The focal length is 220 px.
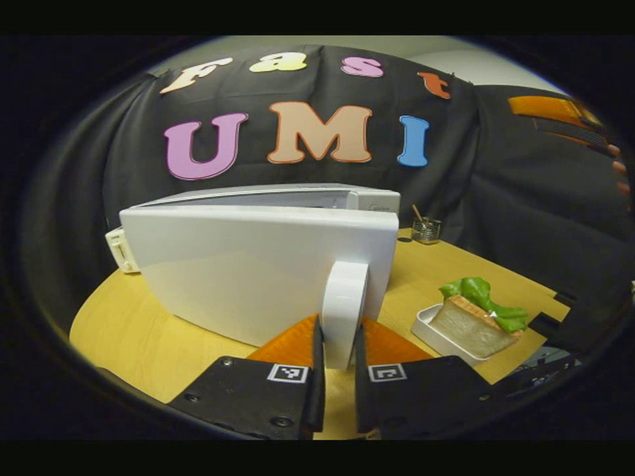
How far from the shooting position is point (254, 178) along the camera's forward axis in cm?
63.4

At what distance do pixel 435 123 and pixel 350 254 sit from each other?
848 millimetres

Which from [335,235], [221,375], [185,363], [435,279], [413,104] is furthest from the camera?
[413,104]

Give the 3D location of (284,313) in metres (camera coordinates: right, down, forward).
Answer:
(-0.031, 0.077, 0.179)

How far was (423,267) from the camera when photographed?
1.666 feet

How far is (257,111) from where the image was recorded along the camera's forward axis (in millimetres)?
534

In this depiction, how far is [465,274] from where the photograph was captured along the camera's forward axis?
0.459m

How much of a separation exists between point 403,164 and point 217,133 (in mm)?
667

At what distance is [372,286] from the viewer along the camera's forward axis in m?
0.144

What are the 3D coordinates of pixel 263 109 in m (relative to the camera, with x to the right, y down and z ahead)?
(-0.181, -0.459, 0.536)

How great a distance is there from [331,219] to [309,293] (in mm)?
71

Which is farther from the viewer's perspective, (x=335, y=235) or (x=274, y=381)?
(x=335, y=235)

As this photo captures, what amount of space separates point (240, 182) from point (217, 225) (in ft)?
1.800

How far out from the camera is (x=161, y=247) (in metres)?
0.174

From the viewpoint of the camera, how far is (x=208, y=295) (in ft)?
0.642

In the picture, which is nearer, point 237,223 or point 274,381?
point 274,381

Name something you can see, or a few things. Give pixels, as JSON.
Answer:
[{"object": "small white tray", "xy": [429, 332]}, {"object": "desk", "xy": [131, 330]}]

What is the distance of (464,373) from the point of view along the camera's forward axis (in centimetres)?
5.4
